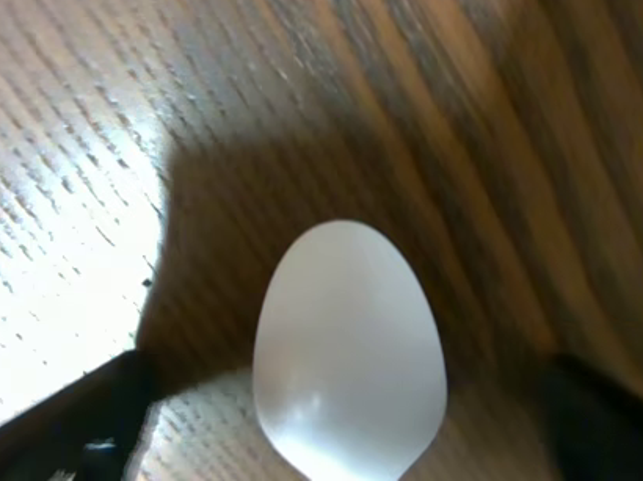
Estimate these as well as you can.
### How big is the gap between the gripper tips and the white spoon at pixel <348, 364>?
0.008 m

